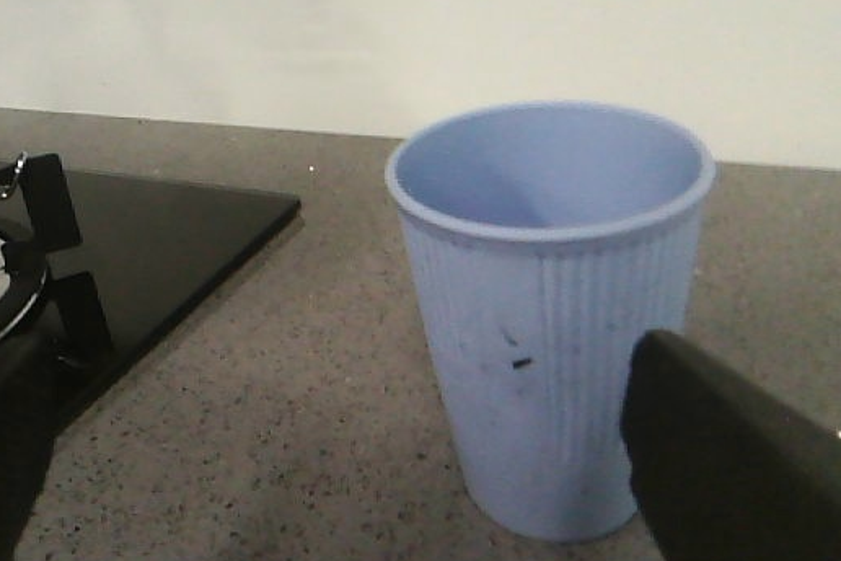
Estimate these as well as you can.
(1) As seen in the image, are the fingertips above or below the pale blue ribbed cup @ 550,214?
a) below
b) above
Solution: a
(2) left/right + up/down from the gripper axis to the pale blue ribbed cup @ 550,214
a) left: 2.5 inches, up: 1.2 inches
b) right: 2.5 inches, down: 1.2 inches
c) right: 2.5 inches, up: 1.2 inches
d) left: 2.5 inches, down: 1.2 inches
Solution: b
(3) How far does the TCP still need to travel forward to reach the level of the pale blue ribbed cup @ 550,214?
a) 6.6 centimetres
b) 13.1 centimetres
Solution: b
